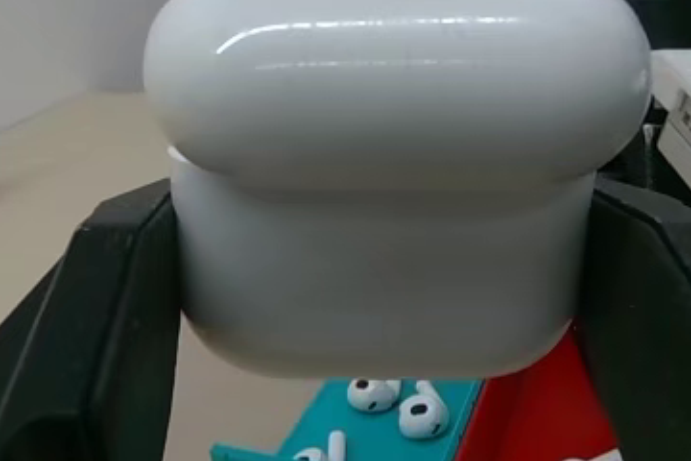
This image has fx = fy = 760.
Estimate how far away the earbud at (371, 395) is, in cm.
27.4
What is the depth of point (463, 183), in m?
0.08
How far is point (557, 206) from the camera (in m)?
0.08
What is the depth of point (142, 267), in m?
0.08
